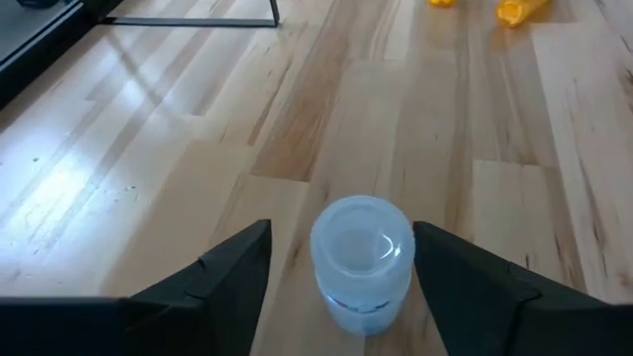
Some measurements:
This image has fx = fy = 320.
What's the z-distance of pixel [217, 129] from the camera?
Answer:
~22.5 cm
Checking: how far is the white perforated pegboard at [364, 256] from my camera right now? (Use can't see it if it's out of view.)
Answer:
can't see it
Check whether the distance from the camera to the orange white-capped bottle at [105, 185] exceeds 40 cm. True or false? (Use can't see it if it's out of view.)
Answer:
can't see it
What is the depth value of pixel [342, 162]?
Answer:
~19.4 cm
